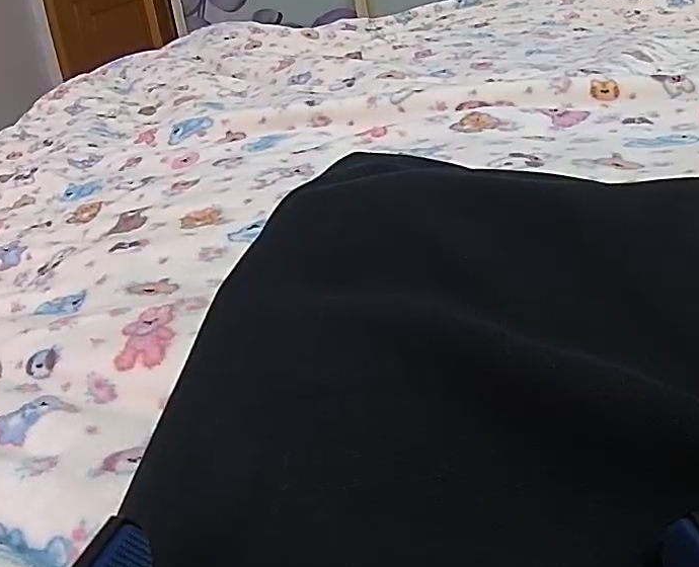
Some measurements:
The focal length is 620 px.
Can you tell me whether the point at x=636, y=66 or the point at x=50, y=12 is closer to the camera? point at x=636, y=66
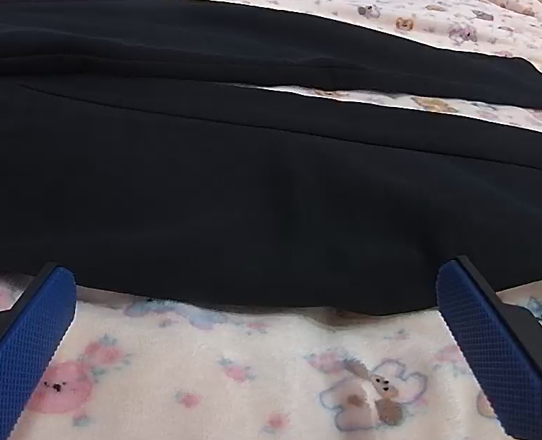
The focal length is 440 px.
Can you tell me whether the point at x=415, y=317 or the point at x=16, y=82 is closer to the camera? point at x=415, y=317
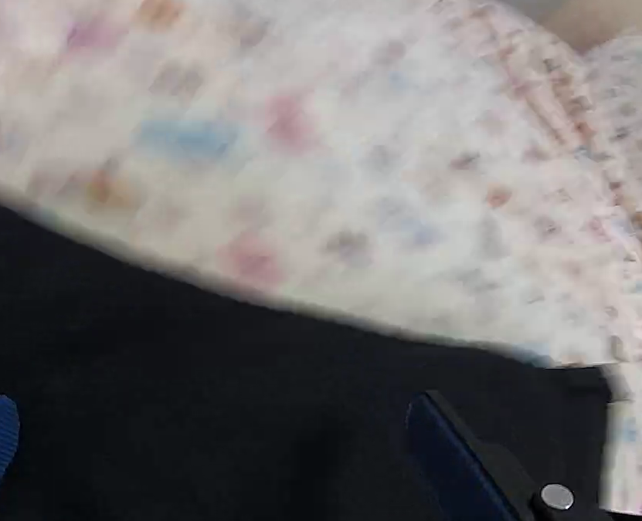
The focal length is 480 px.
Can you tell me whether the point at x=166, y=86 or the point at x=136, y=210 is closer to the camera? point at x=136, y=210
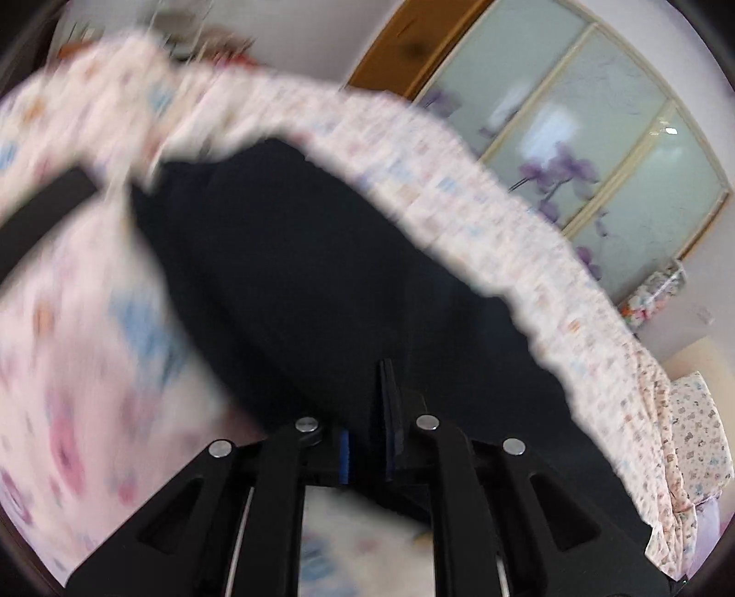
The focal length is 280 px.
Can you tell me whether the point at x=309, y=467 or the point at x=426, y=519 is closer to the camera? point at x=309, y=467
